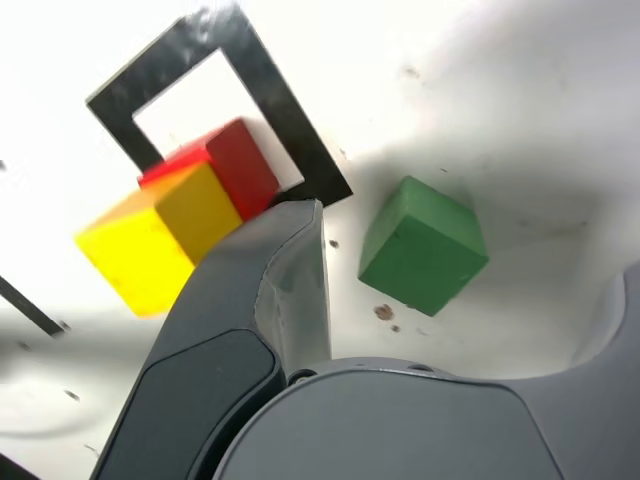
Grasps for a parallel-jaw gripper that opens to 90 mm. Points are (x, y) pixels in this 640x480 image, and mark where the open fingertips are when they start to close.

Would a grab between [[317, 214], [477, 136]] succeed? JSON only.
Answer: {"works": false, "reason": "slips"}

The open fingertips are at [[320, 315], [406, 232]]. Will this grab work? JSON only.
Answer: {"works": false, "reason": "finger_hits_object"}

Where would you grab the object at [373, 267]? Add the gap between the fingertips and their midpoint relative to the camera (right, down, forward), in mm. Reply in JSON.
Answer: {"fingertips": [[341, 253], [500, 193]], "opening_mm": 81, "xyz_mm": [47, -7, 189]}

